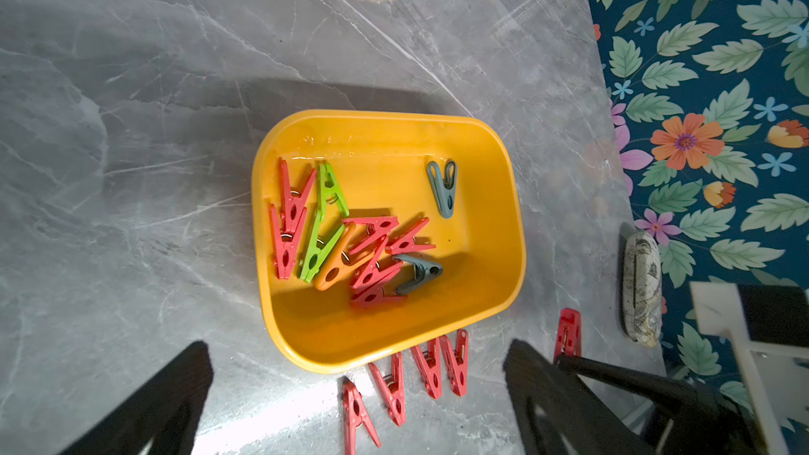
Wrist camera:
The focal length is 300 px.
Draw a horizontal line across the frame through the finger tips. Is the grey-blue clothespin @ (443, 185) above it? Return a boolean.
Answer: True.
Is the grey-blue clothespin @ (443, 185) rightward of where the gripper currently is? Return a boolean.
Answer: True
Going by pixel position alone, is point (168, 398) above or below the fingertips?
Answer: Below.
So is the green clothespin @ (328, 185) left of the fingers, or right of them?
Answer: Left.
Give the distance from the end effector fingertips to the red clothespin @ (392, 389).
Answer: Around 21.2 centimeters.
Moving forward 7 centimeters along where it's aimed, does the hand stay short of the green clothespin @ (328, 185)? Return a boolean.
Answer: True
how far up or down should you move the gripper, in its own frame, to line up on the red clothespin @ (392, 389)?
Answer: Down by 18.5 centimeters.
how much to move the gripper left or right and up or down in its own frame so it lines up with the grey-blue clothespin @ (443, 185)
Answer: Right by 8.3 centimeters, then down by 5.7 centimeters.
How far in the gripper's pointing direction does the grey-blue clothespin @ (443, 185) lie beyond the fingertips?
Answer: Around 22.1 centimeters.
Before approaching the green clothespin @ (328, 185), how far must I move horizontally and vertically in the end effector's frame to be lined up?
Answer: Left by 3.2 centimeters, then down by 3.7 centimeters.
